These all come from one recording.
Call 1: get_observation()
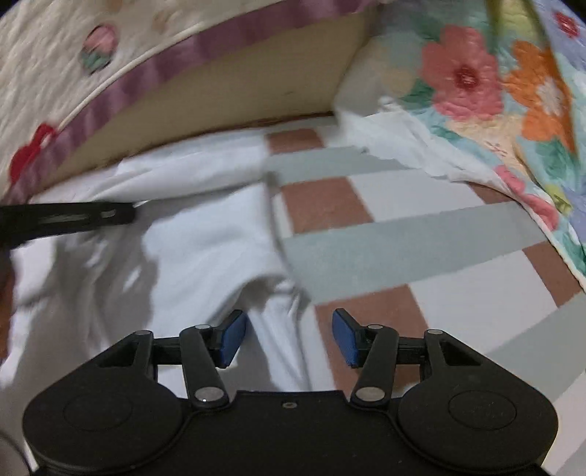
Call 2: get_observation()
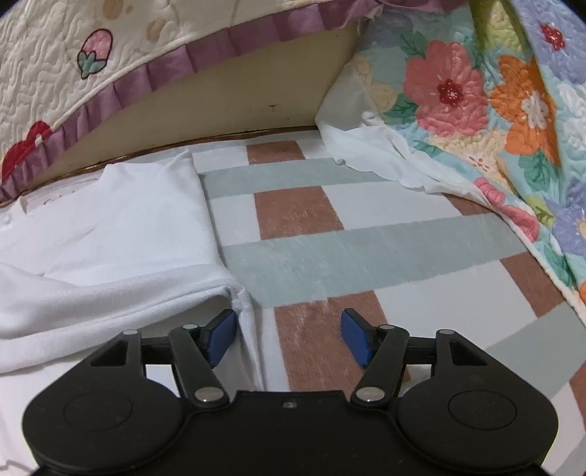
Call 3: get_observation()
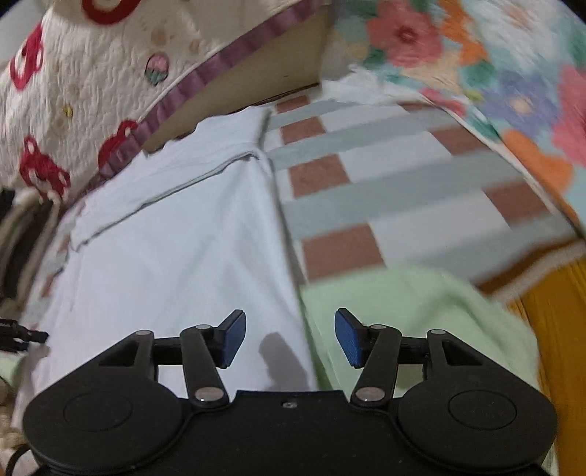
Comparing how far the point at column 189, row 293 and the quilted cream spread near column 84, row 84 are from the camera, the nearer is the point at column 189, row 293.
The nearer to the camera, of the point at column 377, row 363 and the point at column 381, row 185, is the point at column 377, row 363.
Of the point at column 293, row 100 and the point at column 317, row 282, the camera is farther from the point at column 293, row 100.
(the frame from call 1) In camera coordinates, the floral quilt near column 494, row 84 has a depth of 27 centimeters.
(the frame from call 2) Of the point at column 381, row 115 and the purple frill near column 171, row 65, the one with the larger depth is the point at column 381, row 115.
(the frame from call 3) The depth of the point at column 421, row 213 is 23 centimeters.
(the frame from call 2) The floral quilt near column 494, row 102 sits 29 centimeters from the camera.
